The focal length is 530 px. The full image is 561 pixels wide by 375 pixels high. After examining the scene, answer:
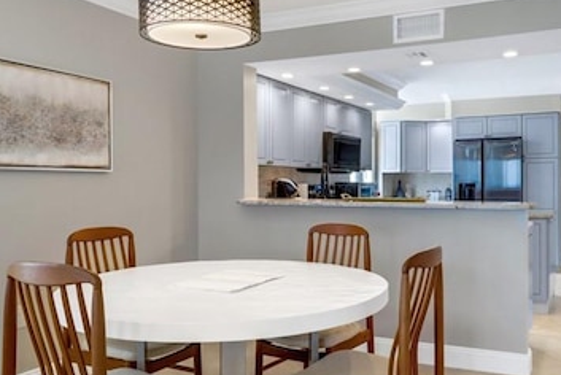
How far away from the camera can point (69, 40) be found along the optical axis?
3.32m

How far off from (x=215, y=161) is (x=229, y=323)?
8.89 feet

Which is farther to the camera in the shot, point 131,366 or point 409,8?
point 409,8

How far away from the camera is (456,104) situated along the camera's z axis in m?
7.17

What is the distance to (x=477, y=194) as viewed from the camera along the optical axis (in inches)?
262

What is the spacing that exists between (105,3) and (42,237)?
4.86 ft

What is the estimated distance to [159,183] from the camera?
3.90m

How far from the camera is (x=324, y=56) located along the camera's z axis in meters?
3.69

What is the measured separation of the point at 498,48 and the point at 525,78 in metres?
2.79

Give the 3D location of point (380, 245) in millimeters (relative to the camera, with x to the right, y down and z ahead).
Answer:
(684, 393, 3500)

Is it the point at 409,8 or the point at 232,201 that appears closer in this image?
the point at 409,8

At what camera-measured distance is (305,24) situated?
373 centimetres

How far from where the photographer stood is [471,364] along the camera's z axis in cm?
313

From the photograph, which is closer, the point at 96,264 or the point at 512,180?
the point at 96,264

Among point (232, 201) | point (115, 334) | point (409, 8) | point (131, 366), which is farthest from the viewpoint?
point (232, 201)

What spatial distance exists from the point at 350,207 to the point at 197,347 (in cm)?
149

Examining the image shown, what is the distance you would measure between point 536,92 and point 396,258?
4.37 meters

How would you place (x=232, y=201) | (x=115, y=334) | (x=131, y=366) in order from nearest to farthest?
(x=115, y=334) → (x=131, y=366) → (x=232, y=201)

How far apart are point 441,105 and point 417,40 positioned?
14.5 feet

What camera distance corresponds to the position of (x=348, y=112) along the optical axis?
20.4 feet

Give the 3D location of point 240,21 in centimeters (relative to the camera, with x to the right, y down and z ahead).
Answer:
(-14, -62, 205)

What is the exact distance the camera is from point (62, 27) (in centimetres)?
329

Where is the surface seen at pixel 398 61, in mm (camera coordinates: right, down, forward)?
(851, -905, 3731)
